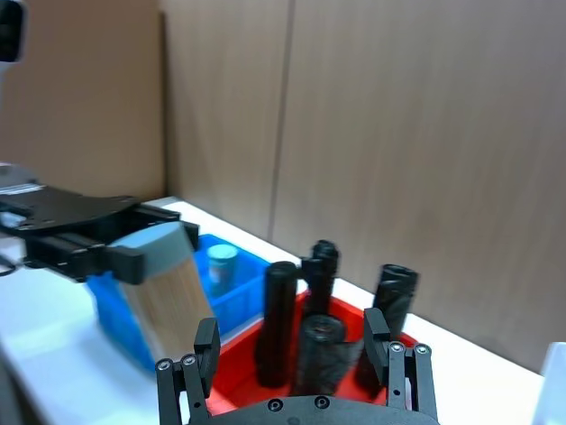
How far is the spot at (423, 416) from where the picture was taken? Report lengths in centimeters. about 11.1 cm
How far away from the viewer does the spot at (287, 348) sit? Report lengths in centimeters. about 42.7 cm
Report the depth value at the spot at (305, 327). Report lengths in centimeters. about 31.5 cm
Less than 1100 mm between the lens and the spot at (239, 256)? yes
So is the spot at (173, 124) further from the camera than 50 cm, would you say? yes
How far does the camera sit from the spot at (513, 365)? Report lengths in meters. about 0.525 m
